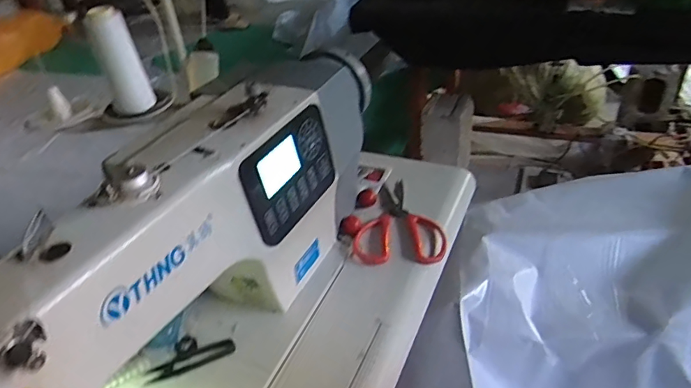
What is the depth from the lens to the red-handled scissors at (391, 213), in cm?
70.4
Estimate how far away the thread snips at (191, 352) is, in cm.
55.1
